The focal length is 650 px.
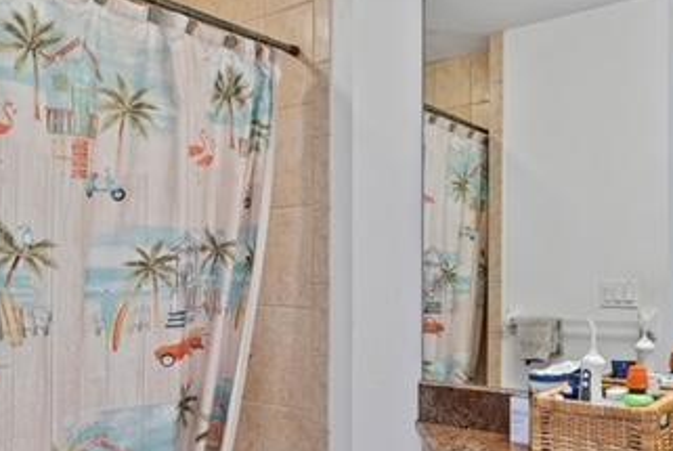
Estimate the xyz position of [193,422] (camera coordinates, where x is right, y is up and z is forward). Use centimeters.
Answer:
(-41, -58, 198)

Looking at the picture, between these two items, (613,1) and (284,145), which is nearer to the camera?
(613,1)

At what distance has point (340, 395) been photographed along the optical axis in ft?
6.72

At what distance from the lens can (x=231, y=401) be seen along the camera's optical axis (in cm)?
206

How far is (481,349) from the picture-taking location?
5.56 ft

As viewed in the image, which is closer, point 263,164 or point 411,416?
point 411,416

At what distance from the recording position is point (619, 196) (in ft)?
4.90

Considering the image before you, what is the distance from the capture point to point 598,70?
1.56 meters

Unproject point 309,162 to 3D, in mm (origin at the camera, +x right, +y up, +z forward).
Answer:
(-75, 200, 2252)

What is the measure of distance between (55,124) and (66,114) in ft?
0.13

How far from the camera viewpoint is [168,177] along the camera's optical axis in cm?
198

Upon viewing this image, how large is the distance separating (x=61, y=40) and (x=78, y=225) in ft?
1.45

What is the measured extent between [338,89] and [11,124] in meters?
0.90

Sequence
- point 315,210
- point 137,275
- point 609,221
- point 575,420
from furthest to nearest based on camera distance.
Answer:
1. point 315,210
2. point 137,275
3. point 609,221
4. point 575,420

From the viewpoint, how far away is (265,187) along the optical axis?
218cm

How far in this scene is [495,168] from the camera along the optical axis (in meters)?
1.74

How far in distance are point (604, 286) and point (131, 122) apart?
4.31 ft

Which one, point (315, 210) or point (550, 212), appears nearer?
point (550, 212)

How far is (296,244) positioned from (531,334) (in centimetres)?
92

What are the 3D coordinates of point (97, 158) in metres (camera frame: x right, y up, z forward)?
(-0.58, 0.16, 1.85)

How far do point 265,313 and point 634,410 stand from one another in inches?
57.7

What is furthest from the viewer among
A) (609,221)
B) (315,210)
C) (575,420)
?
(315,210)

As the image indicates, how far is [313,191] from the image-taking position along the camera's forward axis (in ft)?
7.33
